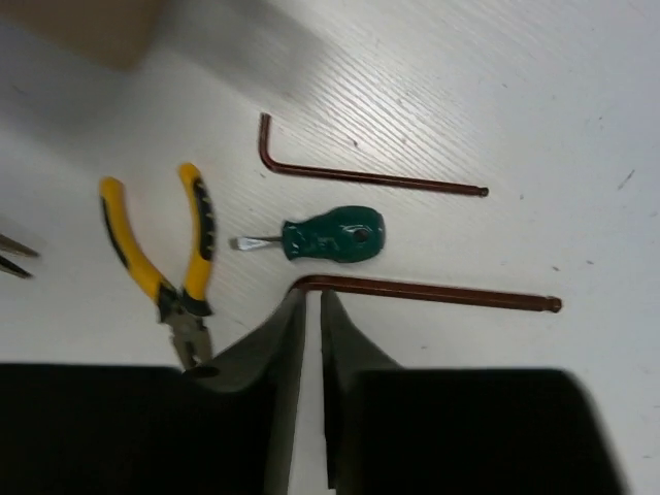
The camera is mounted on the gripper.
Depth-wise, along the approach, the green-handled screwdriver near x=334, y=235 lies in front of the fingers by 0.074 meters.
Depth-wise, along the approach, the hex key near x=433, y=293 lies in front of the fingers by 0.064 meters.
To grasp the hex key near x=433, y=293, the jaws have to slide right.
